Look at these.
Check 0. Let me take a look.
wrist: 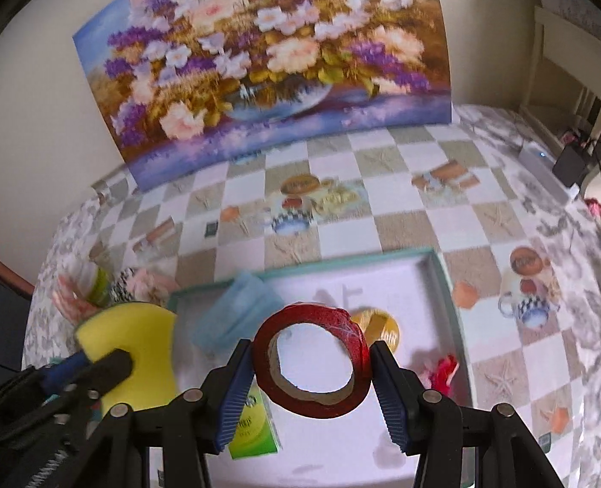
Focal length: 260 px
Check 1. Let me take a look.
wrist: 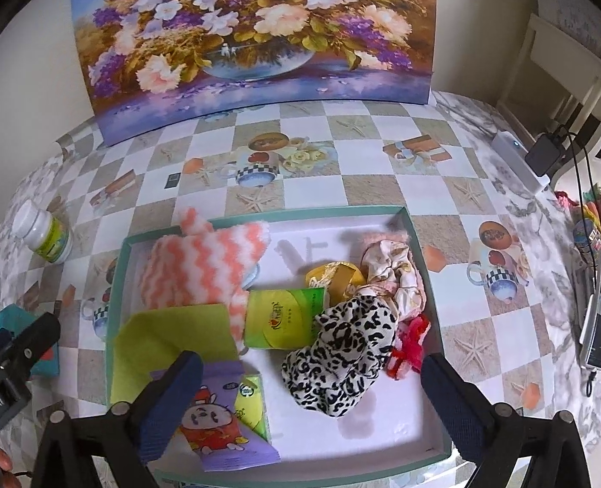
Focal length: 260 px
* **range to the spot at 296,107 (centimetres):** 36.5
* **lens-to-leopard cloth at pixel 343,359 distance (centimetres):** 13.5
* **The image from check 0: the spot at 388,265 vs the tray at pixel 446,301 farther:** spot at 388,265
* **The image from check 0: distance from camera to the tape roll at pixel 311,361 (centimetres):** 22.6
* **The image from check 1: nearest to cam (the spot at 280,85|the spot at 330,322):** spot at 330,322
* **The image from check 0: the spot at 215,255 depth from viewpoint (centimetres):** 32.1
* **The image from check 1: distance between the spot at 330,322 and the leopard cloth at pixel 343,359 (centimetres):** 2.4
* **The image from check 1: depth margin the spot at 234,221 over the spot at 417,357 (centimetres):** 6.7
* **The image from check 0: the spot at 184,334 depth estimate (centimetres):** 26.9
